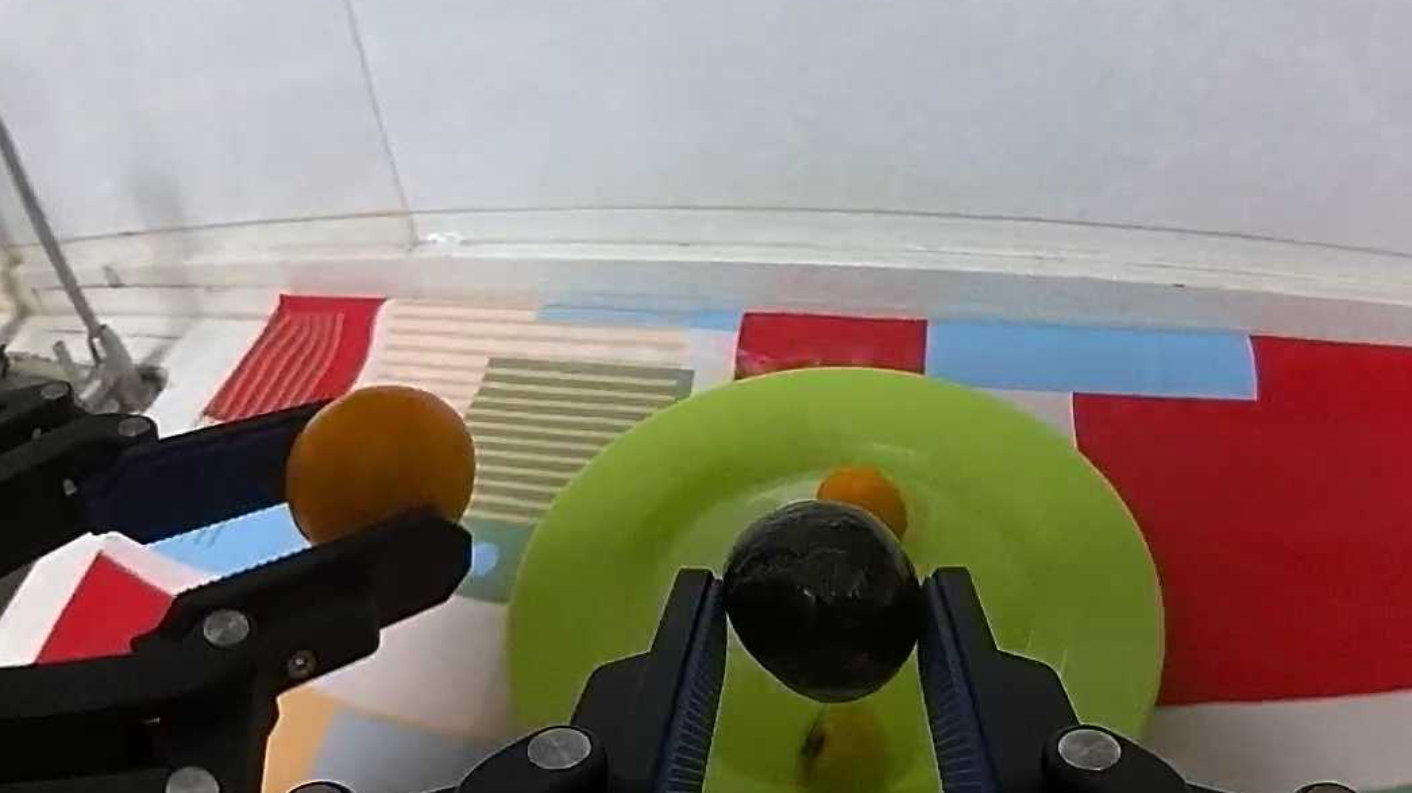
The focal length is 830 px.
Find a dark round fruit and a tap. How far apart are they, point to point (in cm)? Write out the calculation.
Dark round fruit: pixel (820, 595), depth ≈ 10.6 cm
Tap: pixel (115, 382), depth ≈ 37.9 cm
Gap across the image ≈ 44.0 cm
Depth gap = 37.9 − 10.6 = 27.3 cm
Total distance = √(gap across the image² + depth gap²) = √(44.0² + 27.3²) = 51.8 cm
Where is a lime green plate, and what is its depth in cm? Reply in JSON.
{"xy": [1007, 503], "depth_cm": 29.7}
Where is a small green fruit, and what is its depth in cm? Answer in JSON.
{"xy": [849, 747], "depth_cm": 21.1}
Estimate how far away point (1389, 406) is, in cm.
32.6
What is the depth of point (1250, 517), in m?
0.30
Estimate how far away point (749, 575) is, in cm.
11.0
